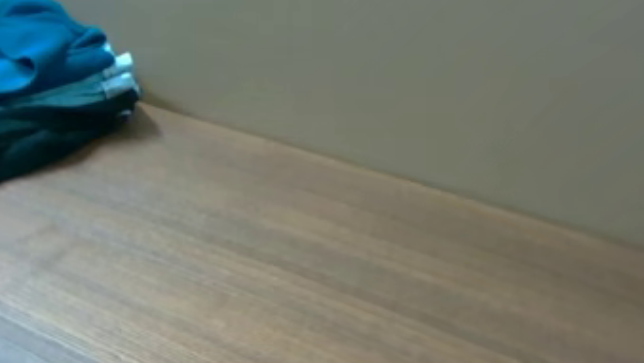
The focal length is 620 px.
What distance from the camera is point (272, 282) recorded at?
46.2 cm

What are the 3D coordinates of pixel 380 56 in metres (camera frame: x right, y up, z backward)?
(0.060, 0.128, -0.628)

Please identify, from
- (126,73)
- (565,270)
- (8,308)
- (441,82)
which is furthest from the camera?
(126,73)

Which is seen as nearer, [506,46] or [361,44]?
[506,46]

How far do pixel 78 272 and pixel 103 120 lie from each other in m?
0.268

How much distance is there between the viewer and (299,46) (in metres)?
0.665

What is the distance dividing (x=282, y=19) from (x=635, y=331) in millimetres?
448

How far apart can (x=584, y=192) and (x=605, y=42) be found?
14.3cm

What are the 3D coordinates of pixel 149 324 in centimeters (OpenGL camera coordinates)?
(-11.2, -9.3, -40.3)

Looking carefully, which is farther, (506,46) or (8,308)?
(506,46)

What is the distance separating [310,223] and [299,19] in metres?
0.232

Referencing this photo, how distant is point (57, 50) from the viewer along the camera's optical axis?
61.2 cm

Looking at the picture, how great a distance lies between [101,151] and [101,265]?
21.6cm

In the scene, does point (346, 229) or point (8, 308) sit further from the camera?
point (346, 229)

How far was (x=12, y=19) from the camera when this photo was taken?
65.7cm

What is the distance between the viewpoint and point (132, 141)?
2.199ft

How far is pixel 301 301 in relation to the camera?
0.444 meters

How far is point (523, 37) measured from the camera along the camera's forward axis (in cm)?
56.1

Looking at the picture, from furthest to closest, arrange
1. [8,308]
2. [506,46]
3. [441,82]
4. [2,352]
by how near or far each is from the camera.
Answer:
[441,82] > [506,46] > [8,308] > [2,352]

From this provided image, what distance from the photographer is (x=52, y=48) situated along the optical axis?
2.001 feet

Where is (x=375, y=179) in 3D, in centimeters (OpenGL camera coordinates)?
(5.7, 0.2, -65.6)

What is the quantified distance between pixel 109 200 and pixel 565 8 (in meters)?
0.436

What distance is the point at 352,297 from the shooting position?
0.456 m
